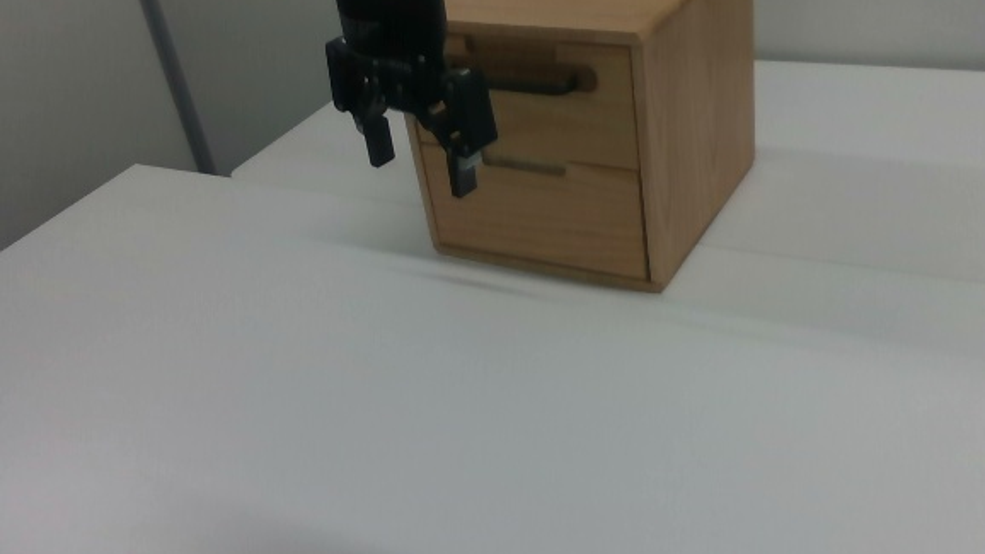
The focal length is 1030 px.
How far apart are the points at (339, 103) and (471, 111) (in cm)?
14.2
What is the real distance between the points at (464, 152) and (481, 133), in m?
0.020
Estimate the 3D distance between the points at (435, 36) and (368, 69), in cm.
7.2
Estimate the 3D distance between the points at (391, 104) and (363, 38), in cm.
7.2
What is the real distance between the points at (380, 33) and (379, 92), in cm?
7.2
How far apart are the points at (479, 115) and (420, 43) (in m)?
0.064
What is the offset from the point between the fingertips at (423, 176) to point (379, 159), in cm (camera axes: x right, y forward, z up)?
-3.8, 1.7, 1.5
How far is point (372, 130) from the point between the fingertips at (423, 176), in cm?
5.5
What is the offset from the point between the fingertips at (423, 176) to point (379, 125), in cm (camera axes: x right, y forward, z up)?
-3.6, 0.6, 4.1
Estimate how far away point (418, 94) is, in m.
0.747
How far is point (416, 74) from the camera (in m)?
0.737
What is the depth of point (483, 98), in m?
0.734
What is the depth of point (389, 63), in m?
0.751
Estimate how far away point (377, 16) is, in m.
0.700
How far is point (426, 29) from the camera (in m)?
0.717
